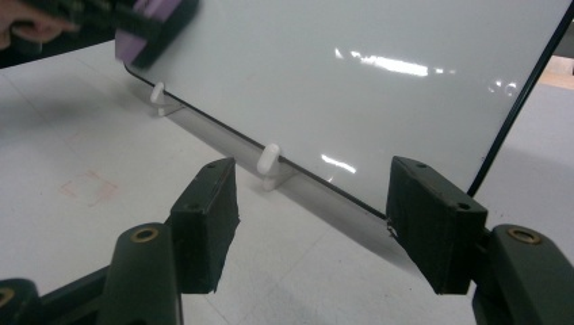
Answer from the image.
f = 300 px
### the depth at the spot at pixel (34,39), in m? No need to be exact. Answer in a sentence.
From the lens, the spot at pixel (34,39) is about 0.28 m away.

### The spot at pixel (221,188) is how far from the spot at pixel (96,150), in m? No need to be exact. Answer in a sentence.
The direct distance between the spot at pixel (96,150) and the spot at pixel (221,188) works out to 0.25 m.

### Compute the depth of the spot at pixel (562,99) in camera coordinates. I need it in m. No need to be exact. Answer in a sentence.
The distance between the lens and the spot at pixel (562,99) is 0.30 m.

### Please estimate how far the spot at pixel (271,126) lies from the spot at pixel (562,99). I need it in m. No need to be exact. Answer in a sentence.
The 3D distance between the spot at pixel (271,126) and the spot at pixel (562,99) comes to 0.31 m.

